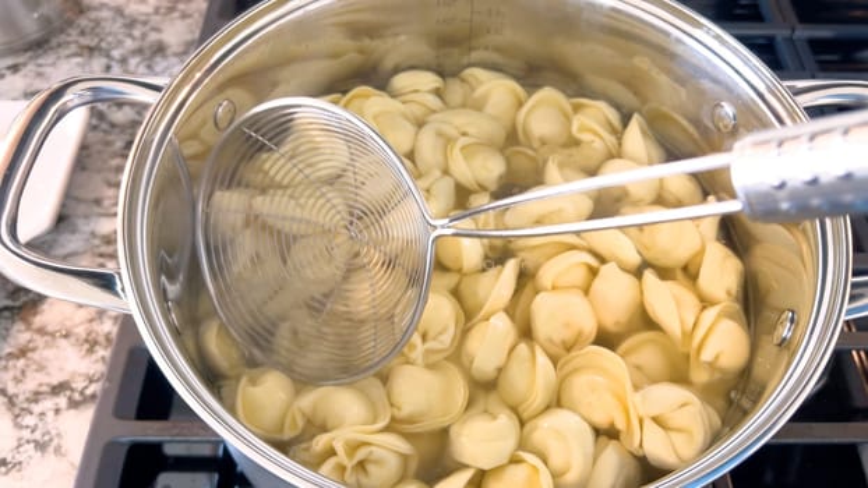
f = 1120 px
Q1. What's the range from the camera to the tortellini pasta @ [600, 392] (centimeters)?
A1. Roughly 34.7 centimeters.

